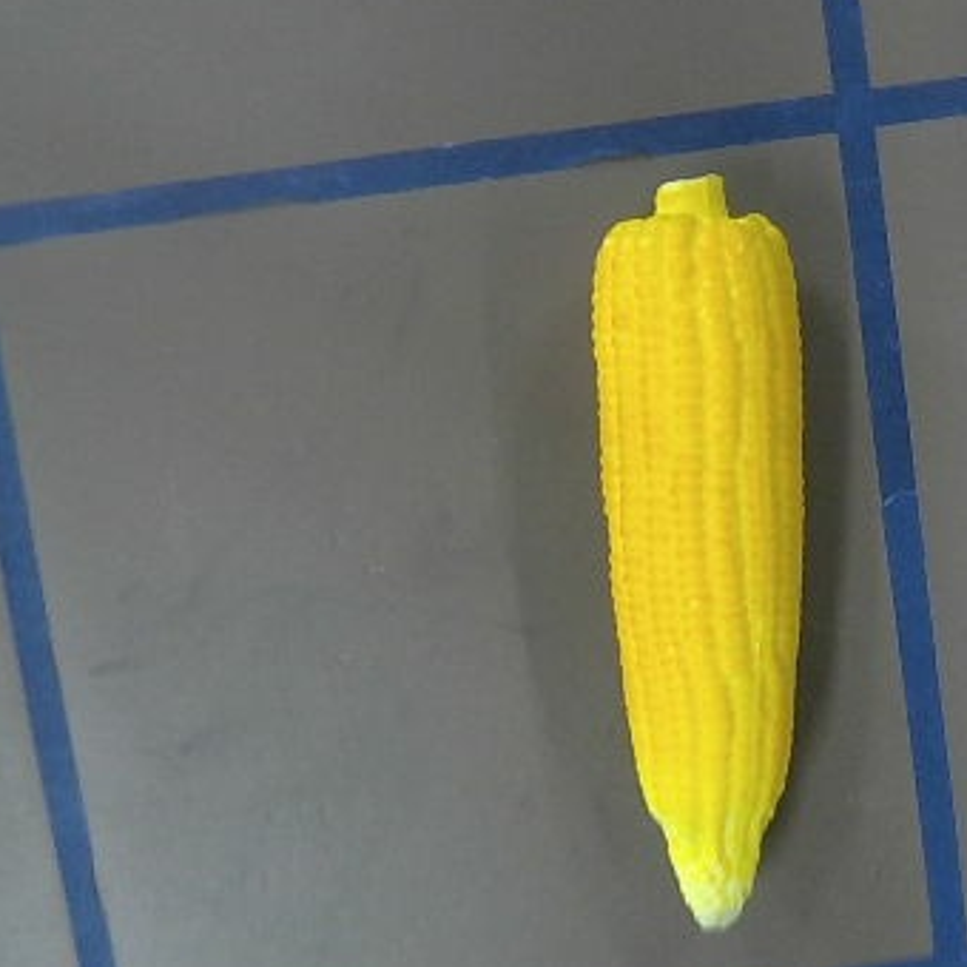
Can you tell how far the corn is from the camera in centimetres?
30.6
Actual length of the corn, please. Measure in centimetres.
18.7
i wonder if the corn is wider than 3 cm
yes
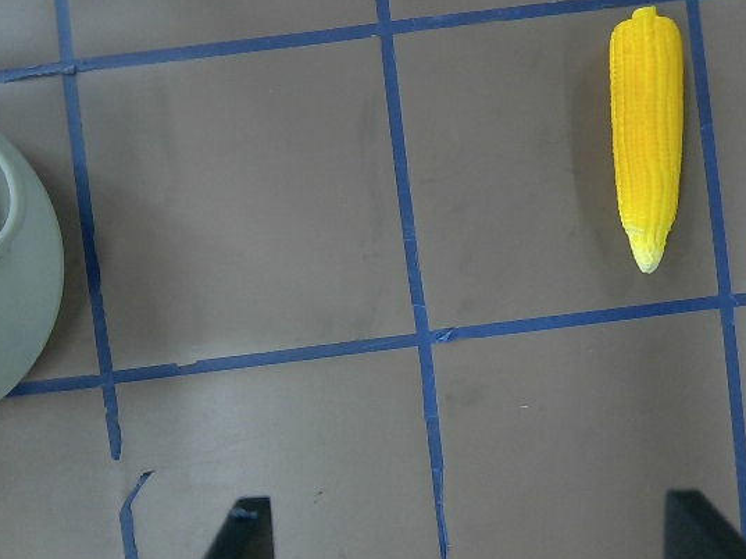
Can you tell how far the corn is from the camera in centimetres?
44.7
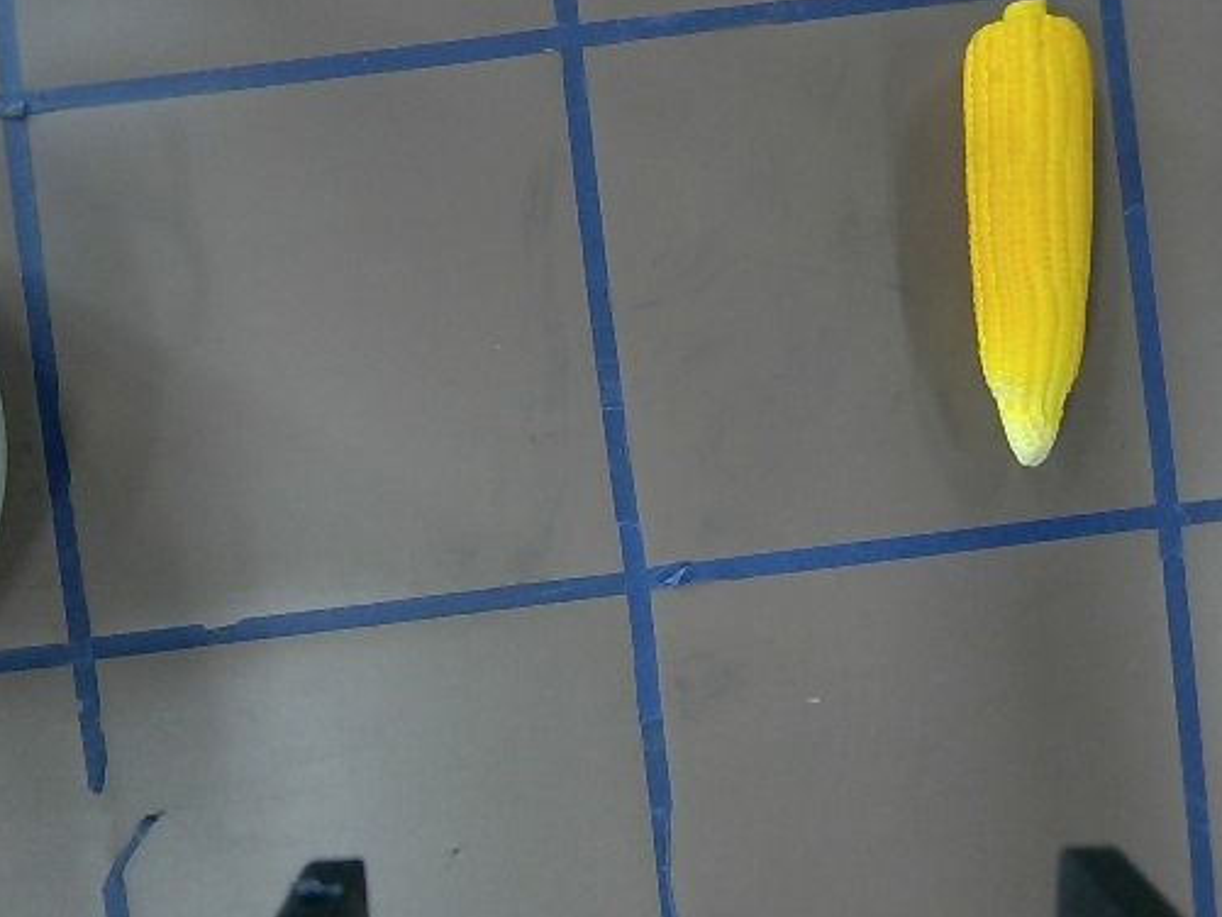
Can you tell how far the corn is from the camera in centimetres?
44.7
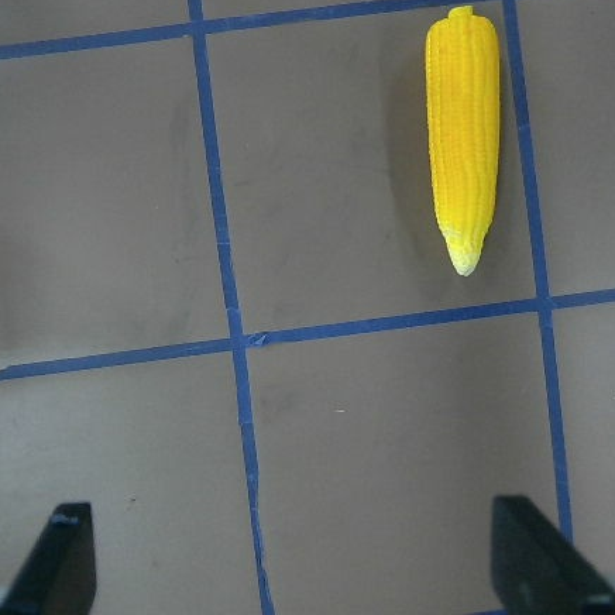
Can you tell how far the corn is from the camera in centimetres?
44.8
